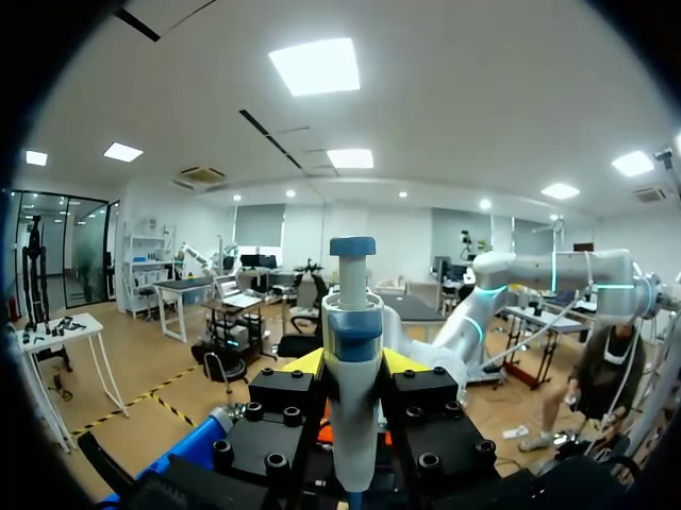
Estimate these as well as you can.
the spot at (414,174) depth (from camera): 11.4ft
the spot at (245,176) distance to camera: 11.9ft
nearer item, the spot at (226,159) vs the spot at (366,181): The spot at (226,159)
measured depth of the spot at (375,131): 7.2ft
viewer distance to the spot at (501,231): 16.5ft
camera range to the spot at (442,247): 17.2ft
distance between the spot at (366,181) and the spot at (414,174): 2.7ft
